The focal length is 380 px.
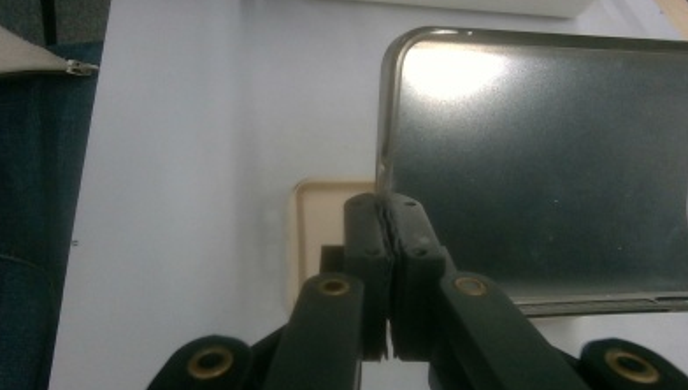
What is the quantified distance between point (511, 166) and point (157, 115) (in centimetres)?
19.6

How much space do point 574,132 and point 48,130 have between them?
318 millimetres

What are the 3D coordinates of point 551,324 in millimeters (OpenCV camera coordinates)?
(115, 71, 209)

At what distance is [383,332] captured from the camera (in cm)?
7.7

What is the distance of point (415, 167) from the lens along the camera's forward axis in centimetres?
11.8

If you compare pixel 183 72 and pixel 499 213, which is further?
pixel 183 72

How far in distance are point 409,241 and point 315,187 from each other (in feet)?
0.47

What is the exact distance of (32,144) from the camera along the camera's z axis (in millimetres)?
261

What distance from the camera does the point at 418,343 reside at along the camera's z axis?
0.256 ft

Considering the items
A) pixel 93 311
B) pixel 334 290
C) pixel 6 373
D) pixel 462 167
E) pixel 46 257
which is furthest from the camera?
pixel 46 257

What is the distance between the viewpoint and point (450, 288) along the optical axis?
69mm

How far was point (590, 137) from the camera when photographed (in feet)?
0.41

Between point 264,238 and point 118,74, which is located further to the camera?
point 118,74

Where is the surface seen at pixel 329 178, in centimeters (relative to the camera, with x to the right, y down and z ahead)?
(-0.8, -0.9, 21.8)

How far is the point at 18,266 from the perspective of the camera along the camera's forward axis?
9.20 inches

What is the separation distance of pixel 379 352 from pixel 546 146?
8.8 centimetres

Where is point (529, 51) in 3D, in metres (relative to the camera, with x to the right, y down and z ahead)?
(0.054, -0.042, 0.111)

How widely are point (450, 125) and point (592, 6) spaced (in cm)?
35.4

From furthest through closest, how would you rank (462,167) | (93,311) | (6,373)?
1. (6,373)
2. (93,311)
3. (462,167)

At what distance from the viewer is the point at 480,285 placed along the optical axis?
2.76 inches

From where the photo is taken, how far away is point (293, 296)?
19.0cm

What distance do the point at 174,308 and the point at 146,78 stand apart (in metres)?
0.14

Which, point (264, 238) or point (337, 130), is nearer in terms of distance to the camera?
point (264, 238)
